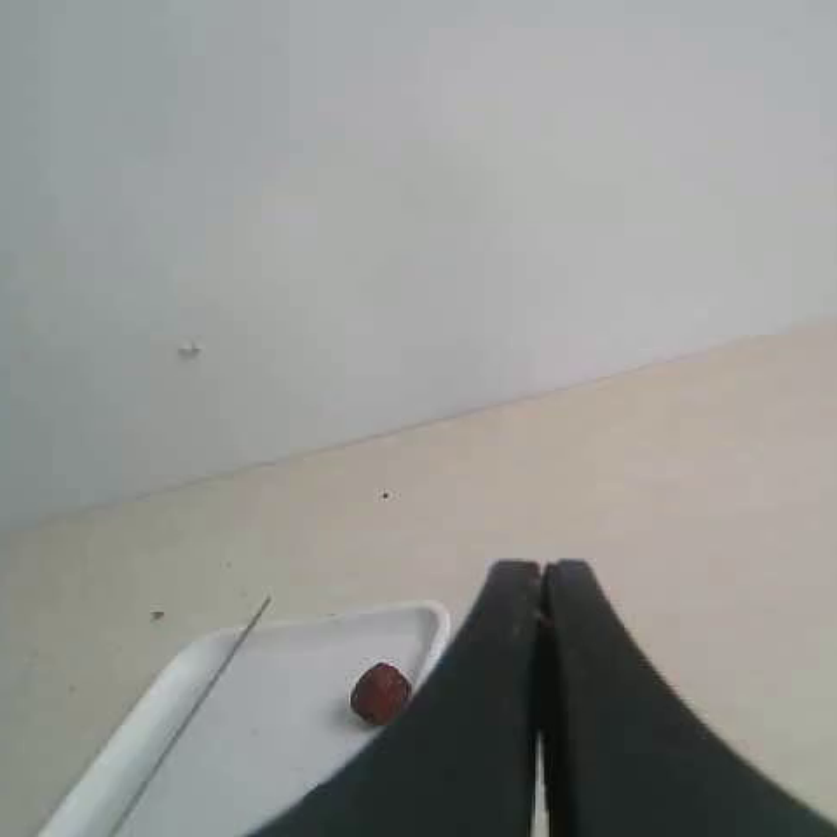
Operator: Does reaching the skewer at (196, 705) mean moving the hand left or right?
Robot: Left, that's it.
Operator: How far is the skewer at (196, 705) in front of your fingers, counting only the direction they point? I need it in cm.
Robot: 29.6 centimetres or so.
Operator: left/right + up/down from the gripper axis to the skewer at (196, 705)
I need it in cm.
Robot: Go 18.9 centimetres left and 26.8 centimetres down.
